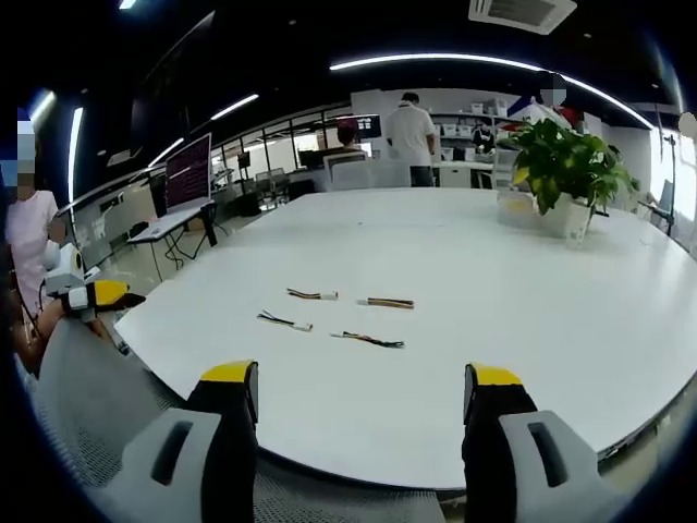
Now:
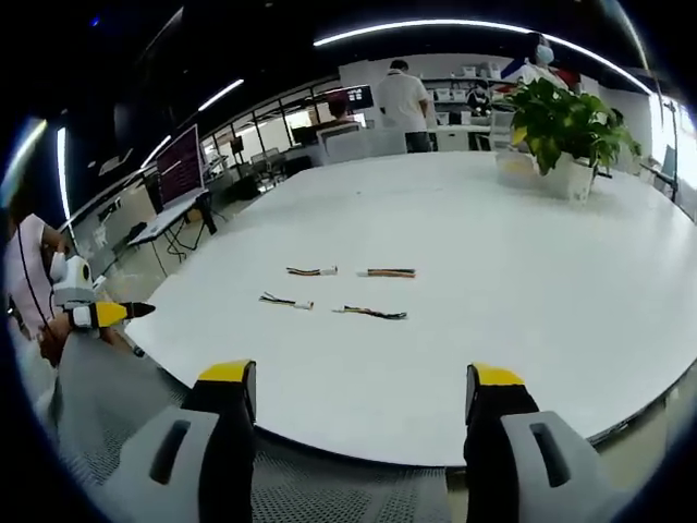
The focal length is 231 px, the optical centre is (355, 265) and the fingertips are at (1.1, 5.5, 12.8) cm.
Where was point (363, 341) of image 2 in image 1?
[360, 366]
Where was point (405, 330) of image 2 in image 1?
[402, 359]
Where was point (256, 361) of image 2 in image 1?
[258, 362]
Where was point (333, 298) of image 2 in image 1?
[333, 322]
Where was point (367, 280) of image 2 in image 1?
[366, 308]
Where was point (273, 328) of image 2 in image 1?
[271, 346]
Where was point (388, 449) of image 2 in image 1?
[381, 469]
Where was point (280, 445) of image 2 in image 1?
[270, 461]
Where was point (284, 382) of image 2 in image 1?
[279, 400]
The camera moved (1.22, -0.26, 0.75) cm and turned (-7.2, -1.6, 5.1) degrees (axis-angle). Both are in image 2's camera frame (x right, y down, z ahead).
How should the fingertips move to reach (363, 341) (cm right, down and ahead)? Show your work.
Match in image 1: (360, 366)
Lens distortion: too large to triangulate
Depth ≈ 23.7 cm
Right of the camera ≈ 0.8 cm
Down from the camera ≈ 8.1 cm
From the fingertips = (right, down, depth) − fingertips = (0.8, 8.1, 23.7) − (1.1, 5.5, 12.8) = (-0.3, 2.6, 10.9) cm
If I closed now, would that point be between the fingertips? no
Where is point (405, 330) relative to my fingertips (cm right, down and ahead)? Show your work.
Match in image 1: (402, 359)
Lens distortion: small
Without the rotation = (402, 359) rotated by (7.2, 1.6, -5.1) degrees = (413, 323)
Shift in x = 413 − 405 = 8 px, too small to triangulate
Depth ≈ 23.6 cm
Right of the camera ≈ 5.3 cm
Down from the camera ≈ 6.9 cm
From the fingertips = (right, down, depth) − fingertips = (5.3, 6.9, 23.6) − (1.1, 5.5, 12.8) = (4.2, 1.4, 10.8) cm
If I closed now, would that point be between the fingertips? no
